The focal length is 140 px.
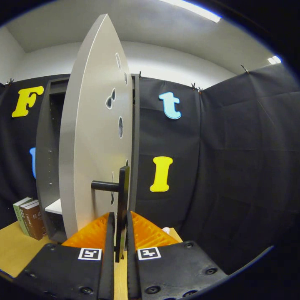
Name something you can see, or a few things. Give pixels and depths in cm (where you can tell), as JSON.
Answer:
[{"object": "wooden table", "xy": [5, 250]}, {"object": "door handle", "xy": [122, 196]}, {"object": "grey cabinet", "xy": [48, 158], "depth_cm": 42.9}]

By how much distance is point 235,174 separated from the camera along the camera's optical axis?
822 millimetres

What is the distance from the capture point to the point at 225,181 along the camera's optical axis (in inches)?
34.64

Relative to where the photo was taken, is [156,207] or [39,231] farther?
[156,207]

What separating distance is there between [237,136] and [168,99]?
0.58 m

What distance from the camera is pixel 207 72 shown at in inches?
46.32

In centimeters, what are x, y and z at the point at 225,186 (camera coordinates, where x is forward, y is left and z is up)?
(87.3, -57.7, -29.2)

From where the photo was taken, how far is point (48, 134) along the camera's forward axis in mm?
422

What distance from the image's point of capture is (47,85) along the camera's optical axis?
37.0 cm

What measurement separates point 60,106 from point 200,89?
3.675 ft

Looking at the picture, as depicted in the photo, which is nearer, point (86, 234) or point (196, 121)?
point (86, 234)

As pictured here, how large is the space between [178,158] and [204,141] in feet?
0.99

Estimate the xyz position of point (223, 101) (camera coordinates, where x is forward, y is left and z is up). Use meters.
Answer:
(0.905, -0.602, 0.432)

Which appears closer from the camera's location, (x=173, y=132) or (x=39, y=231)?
(x=39, y=231)

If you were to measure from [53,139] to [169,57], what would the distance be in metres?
1.33

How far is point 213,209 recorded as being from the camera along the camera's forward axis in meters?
0.91

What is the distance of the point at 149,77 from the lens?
2.976 ft

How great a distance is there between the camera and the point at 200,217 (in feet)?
3.21
